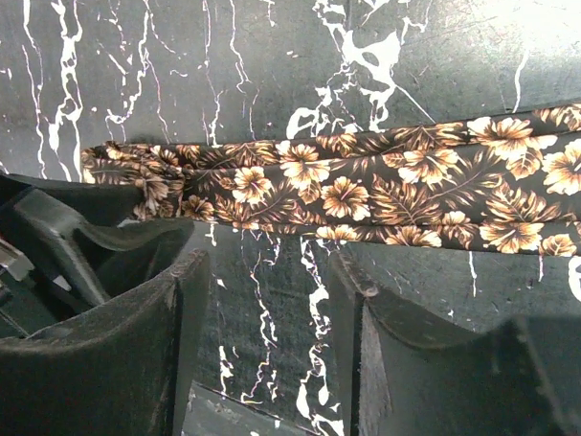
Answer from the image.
Q: Measure the sideways offset of the fabric near (559,181) from the jaws.
A: It comes to 117 millimeters to the right.
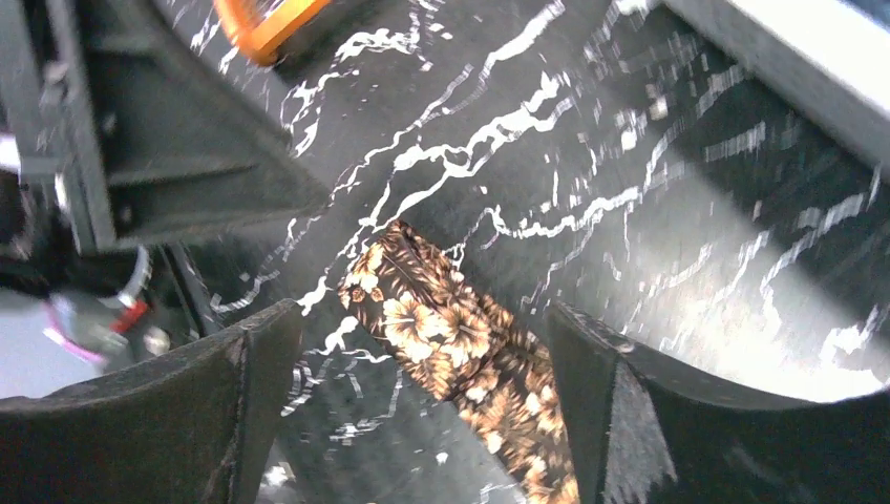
Q: Measure the sideways offset of the fabric near (473,359) from the jaws.
A: It comes to 21 millimeters to the right.
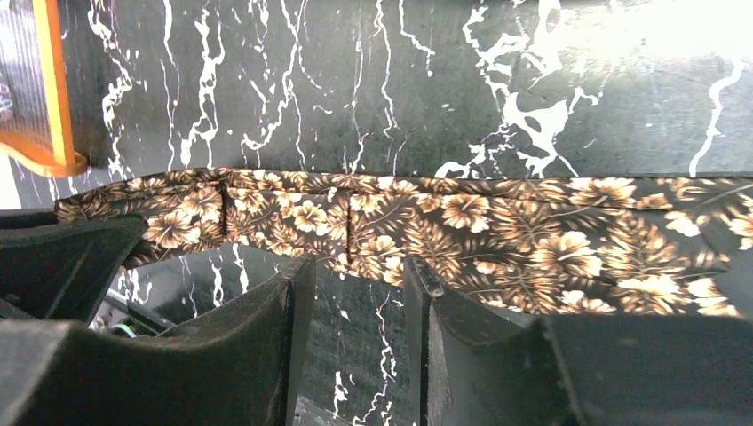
Q: Measure the sideways offset of the fabric near (605,246) from the jaws.
A: It comes to 106 millimeters to the right.
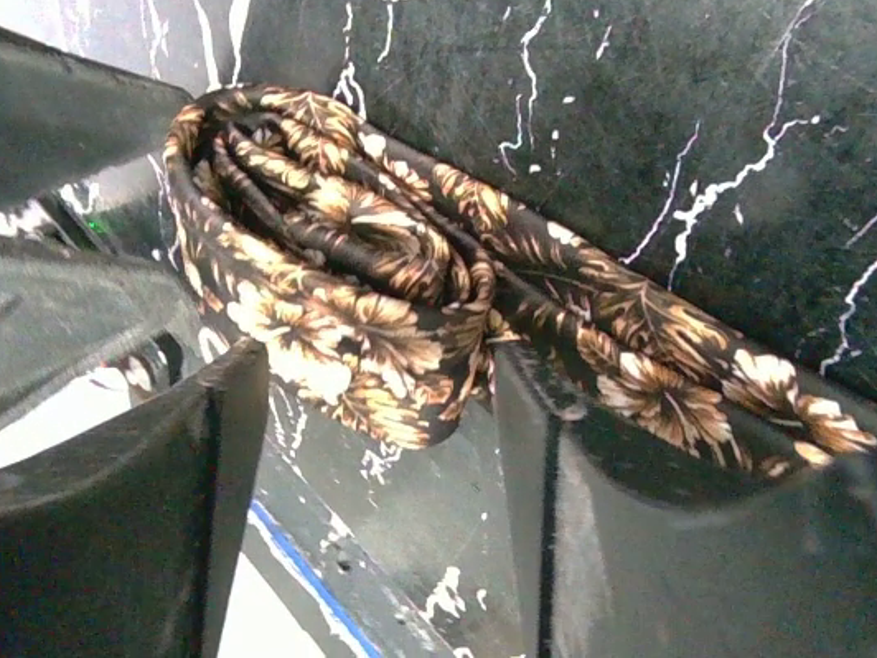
Q: Measure the sideways offset of the fabric near (363,258) from the jaws.
A: It comes to 3 millimeters to the left.
